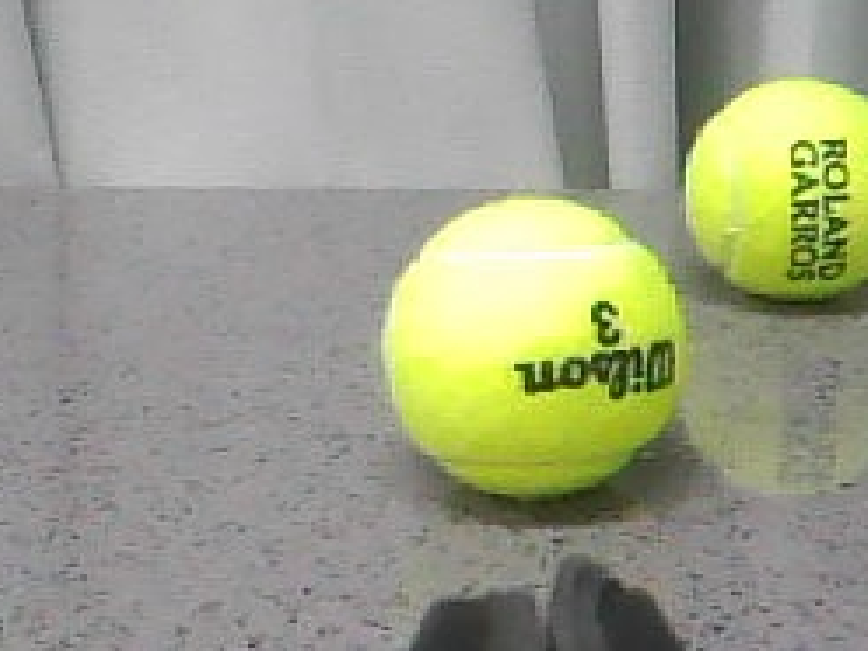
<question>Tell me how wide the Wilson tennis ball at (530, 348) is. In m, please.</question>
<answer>approximately 0.065 m</answer>
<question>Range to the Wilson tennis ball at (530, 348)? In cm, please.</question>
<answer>approximately 36.1 cm</answer>
